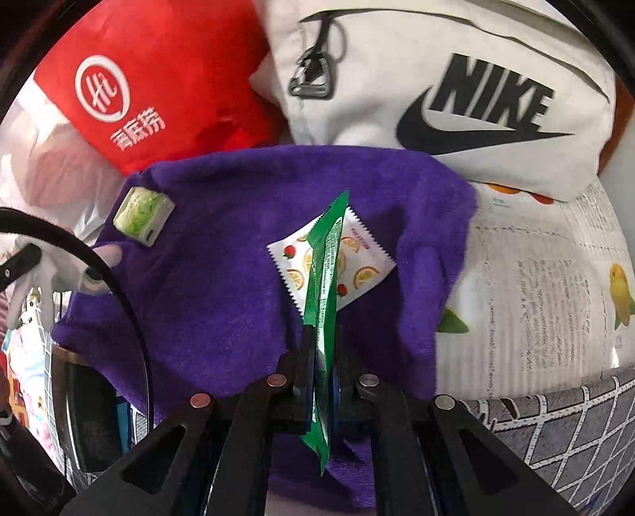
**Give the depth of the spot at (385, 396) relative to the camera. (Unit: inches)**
approx. 2.7 in

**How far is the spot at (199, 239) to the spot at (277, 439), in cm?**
approx. 16.4 cm

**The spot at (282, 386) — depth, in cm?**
approx. 7.4 cm

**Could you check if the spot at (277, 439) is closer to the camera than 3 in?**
no

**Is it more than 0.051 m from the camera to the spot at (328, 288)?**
yes

